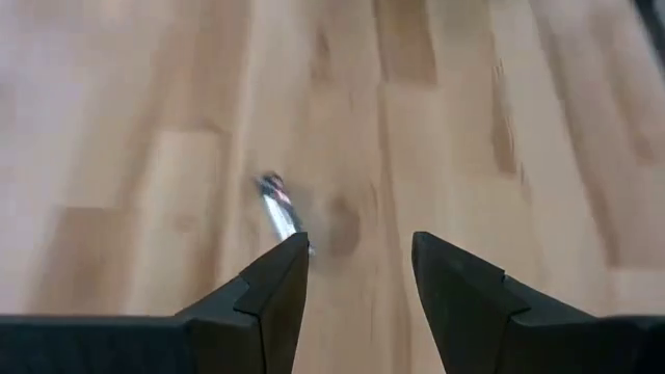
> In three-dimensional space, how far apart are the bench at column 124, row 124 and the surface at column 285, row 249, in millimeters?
161
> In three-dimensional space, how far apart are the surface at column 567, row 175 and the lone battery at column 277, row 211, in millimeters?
183
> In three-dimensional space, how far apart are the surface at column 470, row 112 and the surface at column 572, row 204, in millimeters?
84
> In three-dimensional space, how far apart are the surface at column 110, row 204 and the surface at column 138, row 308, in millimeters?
57
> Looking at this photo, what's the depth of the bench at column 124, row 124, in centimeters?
19.4
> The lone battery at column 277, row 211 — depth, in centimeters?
18.4
